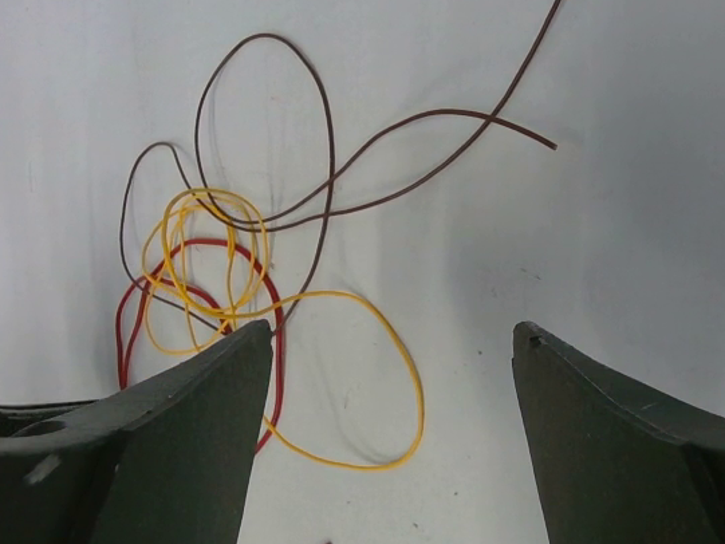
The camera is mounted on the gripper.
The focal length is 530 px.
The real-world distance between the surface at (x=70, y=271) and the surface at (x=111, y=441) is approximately 16.9 inches.
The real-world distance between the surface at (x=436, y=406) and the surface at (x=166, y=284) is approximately 8.2 inches.
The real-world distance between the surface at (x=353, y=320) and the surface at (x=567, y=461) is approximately 6.0 inches.
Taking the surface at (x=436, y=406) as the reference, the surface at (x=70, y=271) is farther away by 8.9 inches.
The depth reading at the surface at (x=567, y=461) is 4.0 inches.
